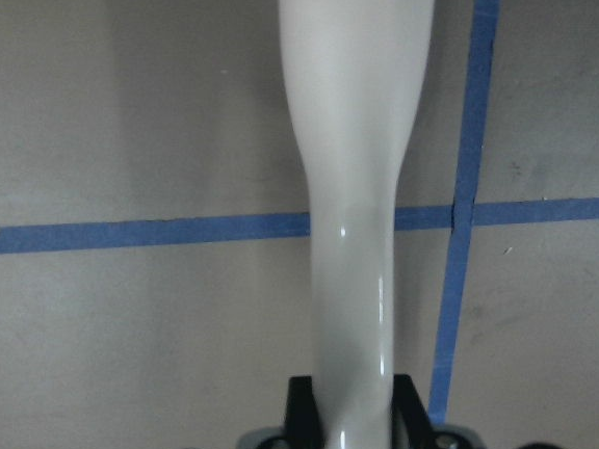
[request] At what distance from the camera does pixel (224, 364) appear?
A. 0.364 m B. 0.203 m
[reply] B.
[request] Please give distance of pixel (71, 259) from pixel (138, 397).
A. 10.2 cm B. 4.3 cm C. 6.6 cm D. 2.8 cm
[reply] C.
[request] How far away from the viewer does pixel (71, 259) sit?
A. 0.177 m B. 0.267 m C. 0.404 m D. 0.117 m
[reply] A.
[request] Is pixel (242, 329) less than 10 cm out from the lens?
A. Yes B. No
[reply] B.
